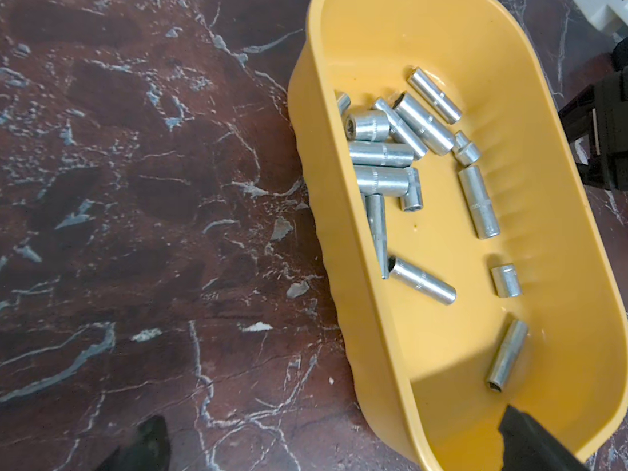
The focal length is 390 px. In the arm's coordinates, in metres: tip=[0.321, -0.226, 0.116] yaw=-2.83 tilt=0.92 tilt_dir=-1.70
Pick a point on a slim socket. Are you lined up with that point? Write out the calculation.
Slim socket: at (512, 343)
Where the gripper would land, going straight down: (233, 394)
Gap right in the image ~ 0.175 m
Gap up in the image ~ 0.022 m
Image right, in the arm's axes = (cos(yaw), sin(yaw)) = (cos(-2.83), sin(-2.83)) = (-0.952, -0.307)
Image up, in the arm's axes = (-sin(yaw), cos(yaw)) = (0.307, -0.952)
Move = gap right * image right + gap up * image up = 0.175 * (-0.952, -0.307) + 0.022 * (0.307, -0.952) = (-0.160, -0.075) m
Goal = tip + move = (0.321, -0.226) + (-0.160, -0.075) = (0.161, -0.301) m
Distance to move = sqrt((-0.160)**2 + (-0.075)**2) = 0.177 m
Lined up (within 0.02 m)? 0.177 >= 0.02, so no
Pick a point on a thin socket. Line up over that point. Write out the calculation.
Thin socket: at (409, 274)
Where the gripper would land, going straight down: (233, 394)
Gap right in the image ~ 0.093 m
Gap up in the image ~ 0.057 m
Image right, in the arm's axes = (cos(yaw), sin(yaw)) = (cos(-2.83), sin(-2.83)) = (-0.952, -0.307)
Image up, in the arm's axes = (-sin(yaw), cos(yaw)) = (0.307, -0.952)
Move = gap right * image right + gap up * image up = 0.093 * (-0.952, -0.307) + 0.057 * (0.307, -0.952) = (-0.071, -0.083) m
Goal = tip + move = (0.321, -0.226) + (-0.071, -0.083) = (0.250, -0.309) m
Distance to move = sqrt((-0.071)**2 + (-0.083)**2) = 0.109 m
Lined up before the move (within 0.02 m)? 0.109 >= 0.02, so no
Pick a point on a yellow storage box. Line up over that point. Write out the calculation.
Yellow storage box: at (390, 19)
Where the gripper would land, going straight down: (233, 394)
Gap right in the image ~ 0.066 m
Gap up in the image ~ 0.195 m
Image right, in the arm's axes = (cos(yaw), sin(yaw)) = (cos(-2.83), sin(-2.83)) = (-0.952, -0.307)
Image up, in the arm's axes = (-sin(yaw), cos(yaw)) = (0.307, -0.952)
Move = gap right * image right + gap up * image up = 0.066 * (-0.952, -0.307) + 0.195 * (0.307, -0.952) = (-0.003, -0.206) m
Goal = tip + move = (0.321, -0.226) + (-0.003, -0.206) = (0.318, -0.432) m
Distance to move = sqrt((-0.003)**2 + (-0.206)**2) = 0.206 m
Lined up before the move (within 0.02 m)? 0.206 >= 0.02, so no
